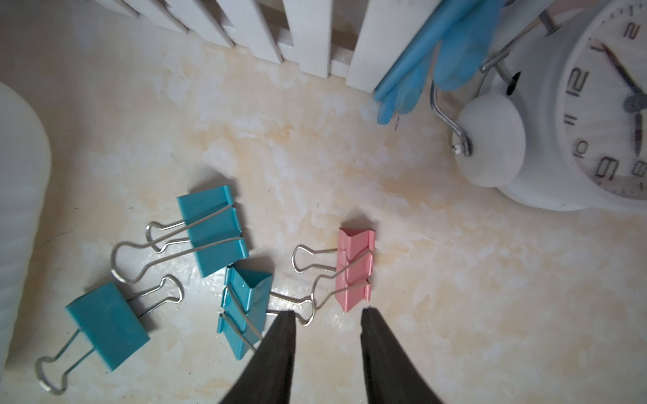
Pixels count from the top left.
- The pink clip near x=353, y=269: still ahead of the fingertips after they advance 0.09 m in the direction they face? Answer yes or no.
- No
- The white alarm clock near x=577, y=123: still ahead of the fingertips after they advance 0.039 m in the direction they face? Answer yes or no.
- Yes
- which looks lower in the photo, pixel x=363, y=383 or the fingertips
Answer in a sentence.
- In the photo, pixel x=363, y=383 appears lower than the fingertips.
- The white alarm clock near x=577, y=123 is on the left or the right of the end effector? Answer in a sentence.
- Relative to my fingers, the white alarm clock near x=577, y=123 is on my right.
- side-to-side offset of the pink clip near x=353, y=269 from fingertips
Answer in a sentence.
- To line the gripper up with the pink clip near x=353, y=269, it needs to move 0.018 m to the right.
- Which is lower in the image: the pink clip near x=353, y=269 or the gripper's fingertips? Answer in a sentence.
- In the image, the gripper's fingertips appear lower than the pink clip near x=353, y=269.
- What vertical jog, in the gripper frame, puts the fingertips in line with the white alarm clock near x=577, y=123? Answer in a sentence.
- In the tool frame, the vertical correction needed to align with the white alarm clock near x=577, y=123 is 0.069 m up.
